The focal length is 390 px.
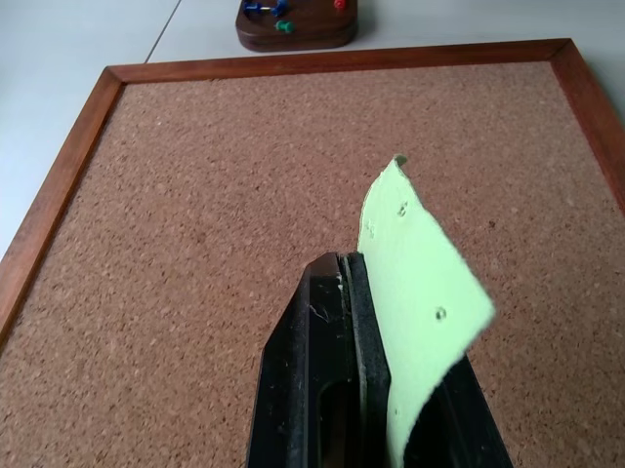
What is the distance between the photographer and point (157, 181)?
20.3 cm

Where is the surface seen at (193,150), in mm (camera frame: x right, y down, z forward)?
(-66, -47, 213)

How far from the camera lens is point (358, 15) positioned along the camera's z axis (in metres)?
0.283

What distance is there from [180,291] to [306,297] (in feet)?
0.355

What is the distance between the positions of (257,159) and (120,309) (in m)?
0.098

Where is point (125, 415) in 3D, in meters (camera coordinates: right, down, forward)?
(-0.068, 0.066, 0.140)

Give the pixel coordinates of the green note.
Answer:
(420,283)

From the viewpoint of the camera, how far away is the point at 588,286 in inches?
5.89

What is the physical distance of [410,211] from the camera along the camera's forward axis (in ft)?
0.215

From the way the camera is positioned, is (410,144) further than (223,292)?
Yes

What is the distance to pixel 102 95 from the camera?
0.249 metres

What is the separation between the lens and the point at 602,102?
0.192 metres

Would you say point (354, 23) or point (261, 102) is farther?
point (354, 23)

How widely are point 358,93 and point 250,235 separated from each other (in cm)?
11.2

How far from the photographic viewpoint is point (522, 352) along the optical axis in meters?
0.140

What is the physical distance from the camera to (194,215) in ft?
0.615

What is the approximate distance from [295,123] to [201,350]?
13.2 cm
